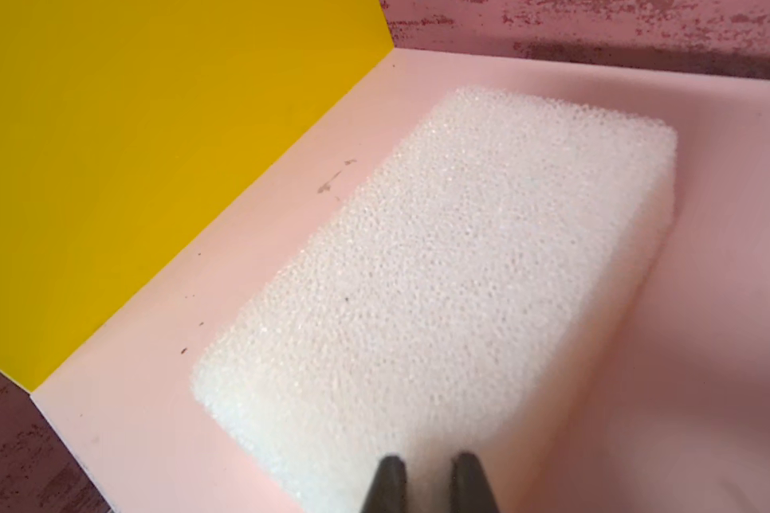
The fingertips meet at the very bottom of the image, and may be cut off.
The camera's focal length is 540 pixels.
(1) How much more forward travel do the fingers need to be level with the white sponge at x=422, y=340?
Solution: The along-axis distance from the fingertips to the white sponge at x=422, y=340 works out to 1.0 inches.
